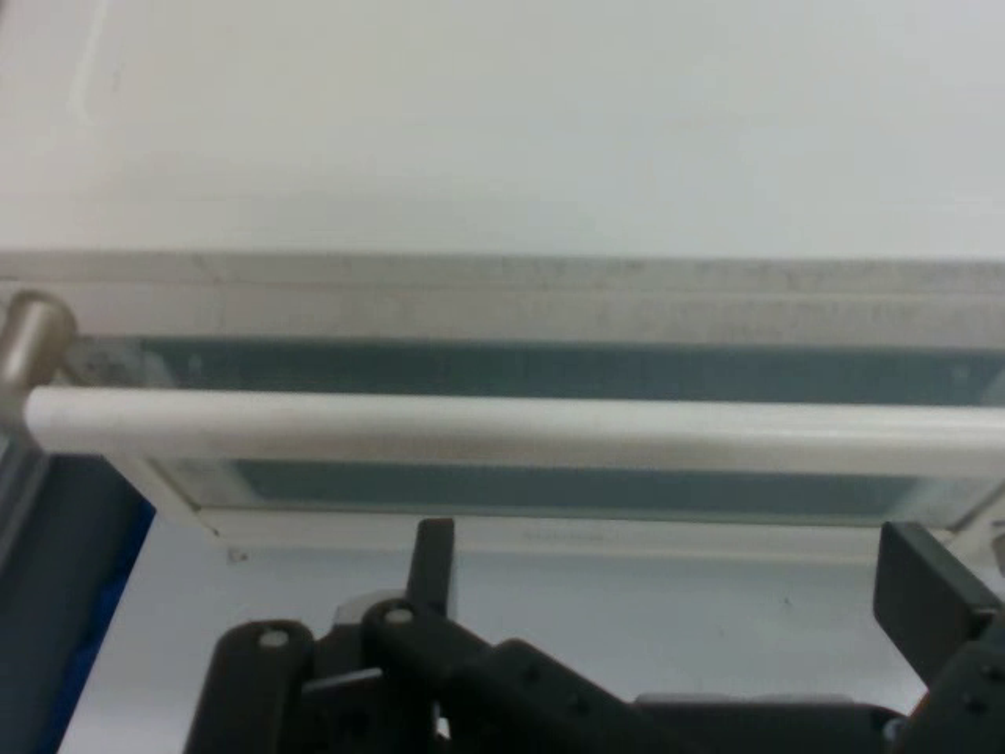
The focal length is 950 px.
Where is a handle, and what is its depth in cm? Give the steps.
Pixel: (520, 432)
Endpoints: (509, 465), (511, 399)
Span in pixels = sqrt((511 - 509)^2 + (465 - 399)^2) = 66 px
Real span: about 2.1 cm
Depth = focal length * real span / span in pixels = 950 * 2.1 / 66 = 30.2 cm
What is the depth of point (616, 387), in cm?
35.5
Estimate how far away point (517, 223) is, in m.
0.299
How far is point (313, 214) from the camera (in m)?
0.304
